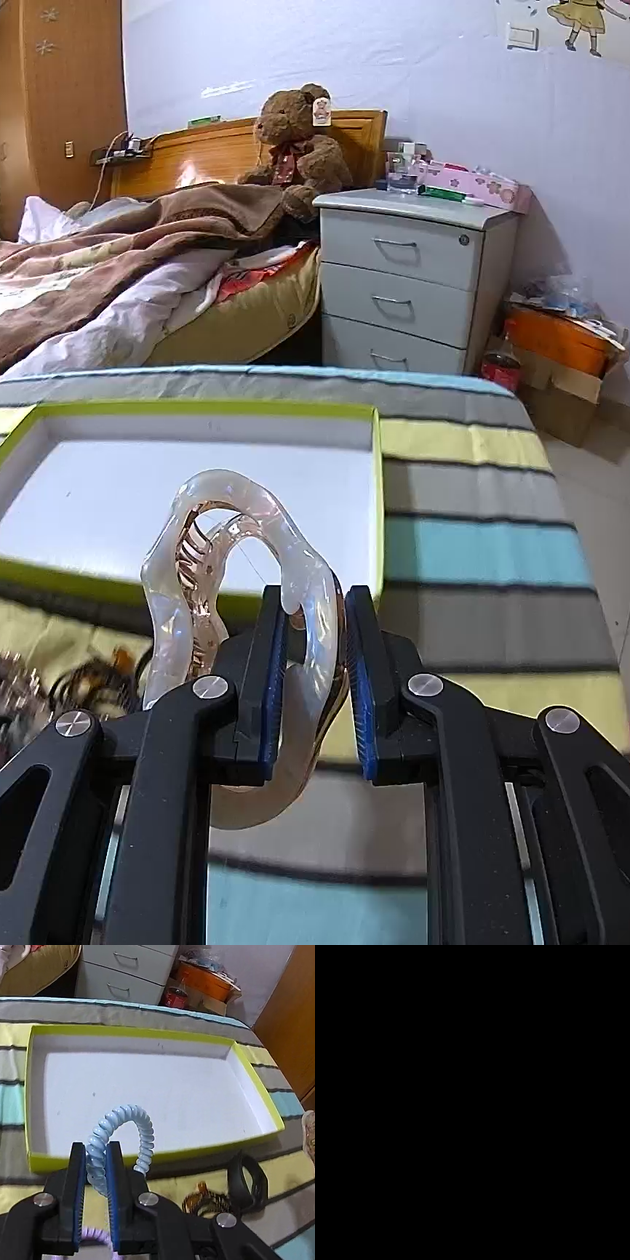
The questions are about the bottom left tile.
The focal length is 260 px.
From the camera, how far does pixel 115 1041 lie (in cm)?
28.8

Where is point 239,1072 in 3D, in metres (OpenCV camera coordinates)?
(0.119, -0.040, 0.351)

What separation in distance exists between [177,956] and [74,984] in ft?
1.802

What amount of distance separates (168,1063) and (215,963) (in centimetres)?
113.1

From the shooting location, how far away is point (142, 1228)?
0.236 ft

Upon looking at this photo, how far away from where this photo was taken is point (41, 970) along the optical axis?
72.1cm

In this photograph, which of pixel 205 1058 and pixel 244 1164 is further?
pixel 205 1058

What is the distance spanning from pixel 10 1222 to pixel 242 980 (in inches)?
61.69

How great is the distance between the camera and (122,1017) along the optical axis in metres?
0.347

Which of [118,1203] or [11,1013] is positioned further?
[11,1013]

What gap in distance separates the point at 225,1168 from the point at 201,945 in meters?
1.332

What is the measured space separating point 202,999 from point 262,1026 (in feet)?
1.409

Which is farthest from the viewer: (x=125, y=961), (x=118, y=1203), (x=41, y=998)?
(x=125, y=961)

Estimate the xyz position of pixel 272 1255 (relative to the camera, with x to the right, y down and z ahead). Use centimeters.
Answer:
(3.5, 4.2, 5.6)

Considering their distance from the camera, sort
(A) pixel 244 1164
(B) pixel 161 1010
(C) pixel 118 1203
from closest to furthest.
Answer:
(C) pixel 118 1203 → (A) pixel 244 1164 → (B) pixel 161 1010

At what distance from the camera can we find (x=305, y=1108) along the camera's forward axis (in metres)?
0.827

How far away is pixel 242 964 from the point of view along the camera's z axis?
125.3 centimetres

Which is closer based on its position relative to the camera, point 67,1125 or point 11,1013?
point 67,1125

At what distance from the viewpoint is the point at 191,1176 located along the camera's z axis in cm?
23.6

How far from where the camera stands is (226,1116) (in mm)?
301

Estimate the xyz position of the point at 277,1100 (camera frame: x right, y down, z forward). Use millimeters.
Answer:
(188, 0, 366)

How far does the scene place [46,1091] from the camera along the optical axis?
0.227 metres

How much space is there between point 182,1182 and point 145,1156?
4.15 inches
